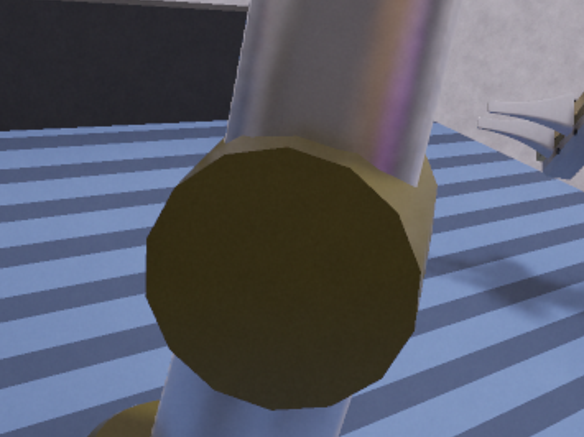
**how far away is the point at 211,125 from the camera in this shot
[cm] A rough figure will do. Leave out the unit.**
106

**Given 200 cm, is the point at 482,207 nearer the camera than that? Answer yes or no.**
Yes.

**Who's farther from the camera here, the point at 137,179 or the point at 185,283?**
point at 137,179

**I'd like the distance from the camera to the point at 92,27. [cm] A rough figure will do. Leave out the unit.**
91

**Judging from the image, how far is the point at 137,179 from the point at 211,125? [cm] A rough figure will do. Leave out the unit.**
20

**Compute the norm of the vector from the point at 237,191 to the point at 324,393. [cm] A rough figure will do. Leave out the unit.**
8

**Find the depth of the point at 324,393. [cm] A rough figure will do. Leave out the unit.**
39

